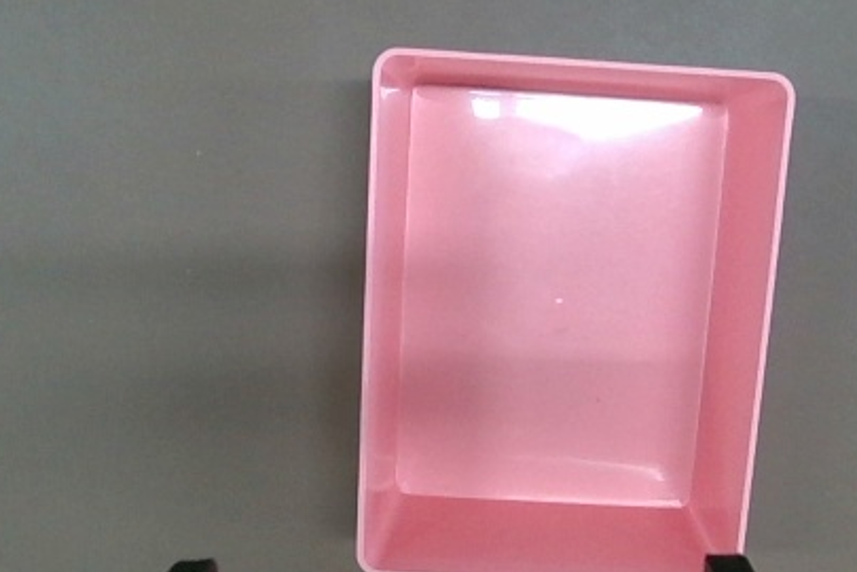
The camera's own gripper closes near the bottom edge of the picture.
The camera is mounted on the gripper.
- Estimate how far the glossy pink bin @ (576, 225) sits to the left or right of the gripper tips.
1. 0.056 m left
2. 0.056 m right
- 2. 0.056 m right
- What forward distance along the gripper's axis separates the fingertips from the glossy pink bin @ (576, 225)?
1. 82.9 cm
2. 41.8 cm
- 2. 41.8 cm
